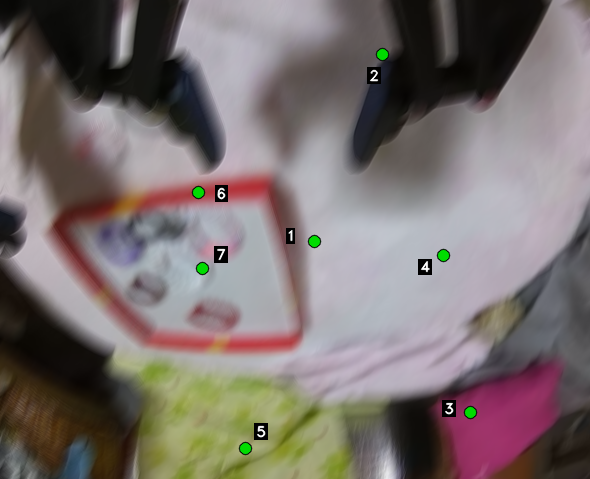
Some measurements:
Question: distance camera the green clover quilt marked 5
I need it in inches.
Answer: about 24.4 inches

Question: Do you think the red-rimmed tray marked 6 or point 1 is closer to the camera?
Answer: the red-rimmed tray marked 6

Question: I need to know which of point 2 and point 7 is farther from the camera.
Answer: point 7

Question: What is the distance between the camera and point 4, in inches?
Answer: about 10.5 inches

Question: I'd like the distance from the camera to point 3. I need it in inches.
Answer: about 17.0 inches

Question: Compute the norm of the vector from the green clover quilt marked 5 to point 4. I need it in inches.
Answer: about 31.9 inches

